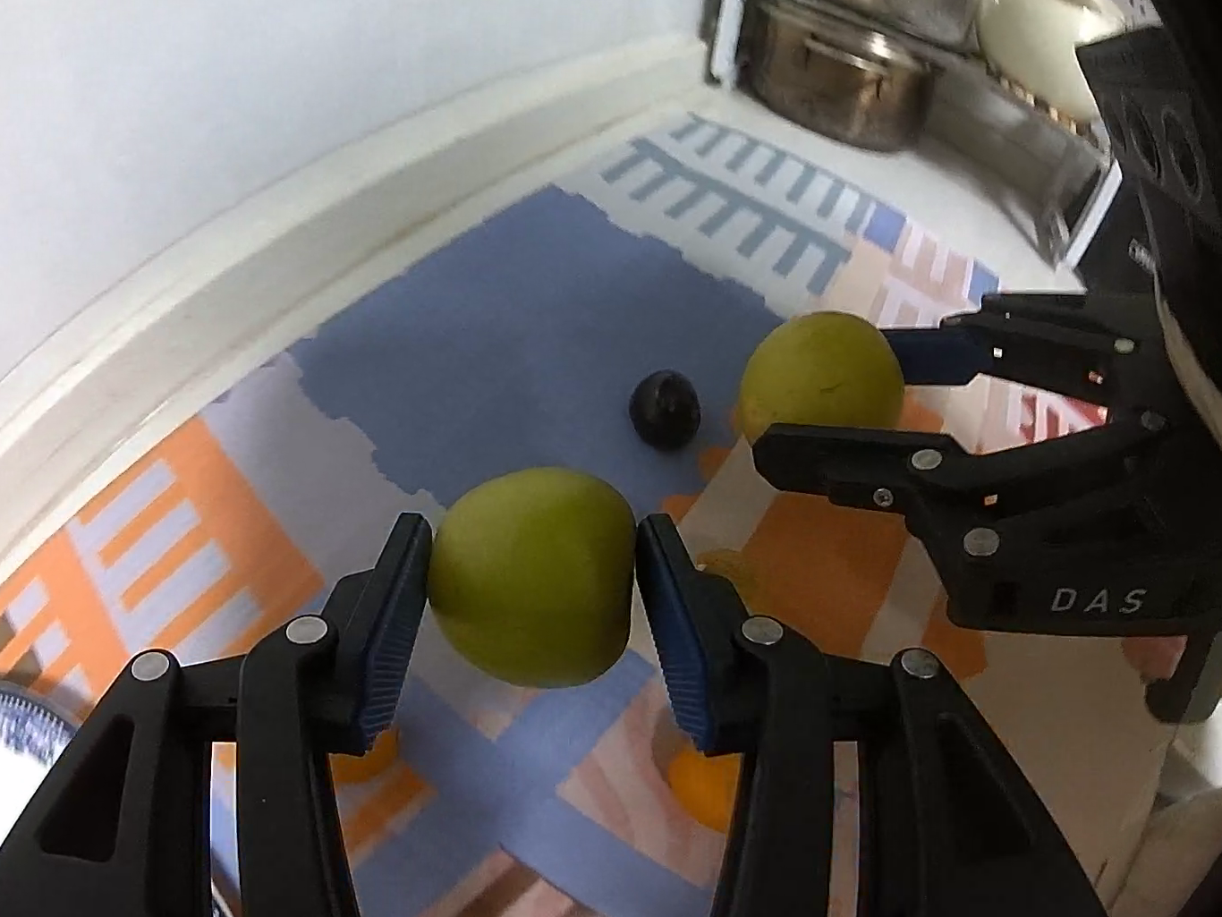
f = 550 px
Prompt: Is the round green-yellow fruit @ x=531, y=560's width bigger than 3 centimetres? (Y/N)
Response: Y

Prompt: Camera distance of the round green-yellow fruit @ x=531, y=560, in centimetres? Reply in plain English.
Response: From the lens, the round green-yellow fruit @ x=531, y=560 is about 9.9 centimetres away.

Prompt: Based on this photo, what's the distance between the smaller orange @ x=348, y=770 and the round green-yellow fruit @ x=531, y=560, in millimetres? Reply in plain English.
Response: The actual distance between the smaller orange @ x=348, y=770 and the round green-yellow fruit @ x=531, y=560 is close to 97 millimetres.

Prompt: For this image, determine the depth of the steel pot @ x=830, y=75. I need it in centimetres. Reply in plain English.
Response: The depth of the steel pot @ x=830, y=75 is 36.3 centimetres.

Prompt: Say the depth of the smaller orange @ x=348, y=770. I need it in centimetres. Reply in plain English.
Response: The smaller orange @ x=348, y=770 has a depth from the camera of 12.3 centimetres.

